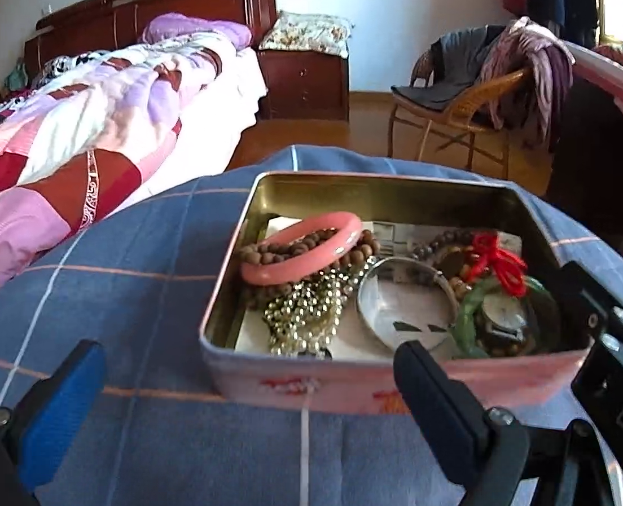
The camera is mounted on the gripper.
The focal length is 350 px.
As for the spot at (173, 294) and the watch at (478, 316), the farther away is the spot at (173, 294).
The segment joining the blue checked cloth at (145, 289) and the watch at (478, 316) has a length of 20.2 cm.
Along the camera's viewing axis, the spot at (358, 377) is 13.3 cm out.
